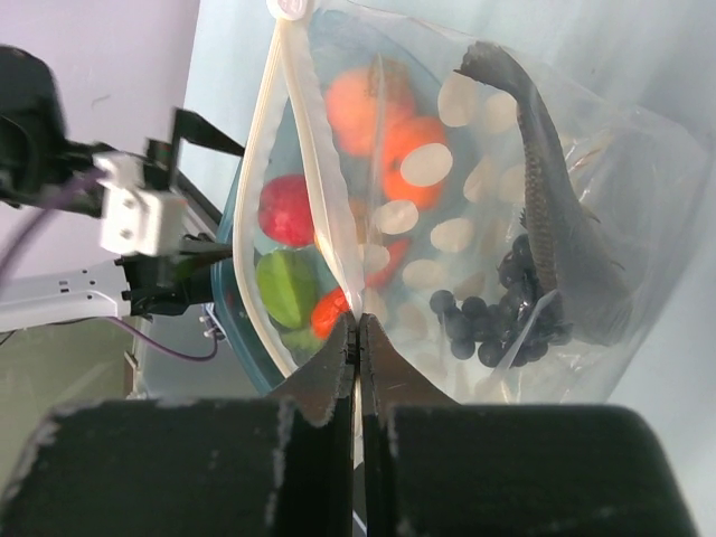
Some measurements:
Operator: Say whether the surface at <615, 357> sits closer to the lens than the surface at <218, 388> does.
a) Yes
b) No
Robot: a
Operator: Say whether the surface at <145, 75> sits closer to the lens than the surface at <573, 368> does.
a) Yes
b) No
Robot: b
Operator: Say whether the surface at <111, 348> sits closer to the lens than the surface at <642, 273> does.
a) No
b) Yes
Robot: a
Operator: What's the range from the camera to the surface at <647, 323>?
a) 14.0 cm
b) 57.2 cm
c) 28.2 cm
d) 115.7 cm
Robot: c
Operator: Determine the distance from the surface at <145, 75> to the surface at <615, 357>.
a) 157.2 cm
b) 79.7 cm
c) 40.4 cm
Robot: b
